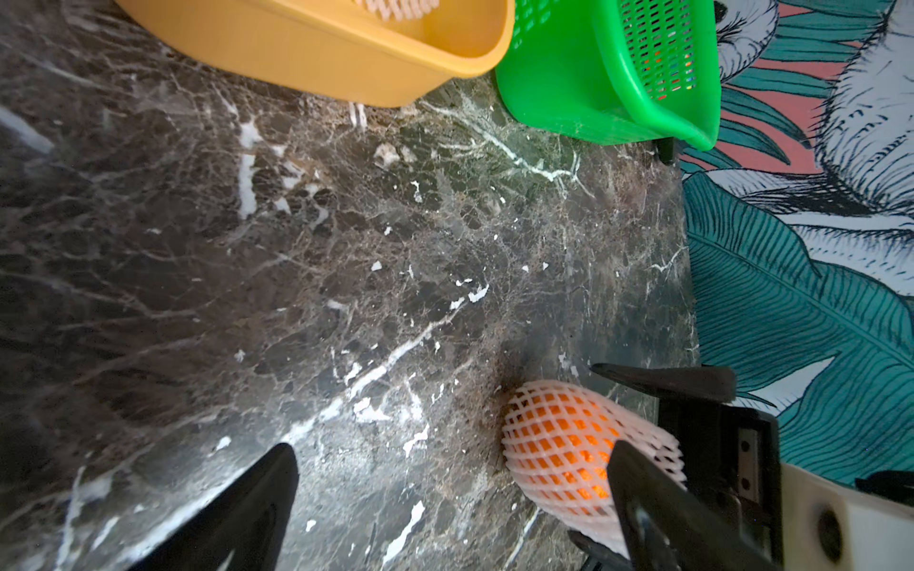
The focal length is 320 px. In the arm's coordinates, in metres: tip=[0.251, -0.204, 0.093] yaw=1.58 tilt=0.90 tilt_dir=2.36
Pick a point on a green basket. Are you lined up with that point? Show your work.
Green basket: at (626, 84)
Going straight down, the gripper lands at: (338, 405)
Offset right in the image ≈ 0.104 m
Offset up in the image ≈ 0.150 m
Image right, in the arm's axes = (cos(yaw), sin(yaw)) = (cos(1.58), sin(1.58)) = (-0.009, 1.000)
Image up, in the arm's axes = (-sin(yaw), cos(yaw)) = (-1.000, -0.009)
Move = offset right × image right + offset up × image up = 0.104 × (-0.009, 1.000) + 0.150 × (-1.000, -0.009) = (-0.151, 0.103) m
Goal = tip + move = (0.251, -0.204) + (-0.151, 0.103) = (0.100, -0.101) m
Length of the move = √((-0.151)² + 0.103²) = 0.183 m
Lined up (within 0.02 m)? 0.183 ≥ 0.02, so no
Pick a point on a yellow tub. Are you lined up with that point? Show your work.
Yellow tub: at (319, 46)
Going straight down, the gripper lands at: (338, 405)
Offset right in the image ≈ -0.034 m
Offset up in the image ≈ 0.124 m
Image right, in the arm's axes = (cos(yaw), sin(yaw)) = (cos(1.58), sin(1.58)) = (-0.009, 1.000)
Image up, in the arm's axes = (-sin(yaw), cos(yaw)) = (-1.000, -0.009)
Move = offset right × image right + offset up × image up = -0.034 × (-0.009, 1.000) + 0.124 × (-1.000, -0.009) = (-0.124, -0.035) m
Goal = tip + move = (0.251, -0.204) + (-0.124, -0.035) = (0.127, -0.239) m
Length of the move = √((-0.124)² + (-0.035)²) = 0.129 m
Lined up (within 0.02 m)? 0.129 ≥ 0.02, so no
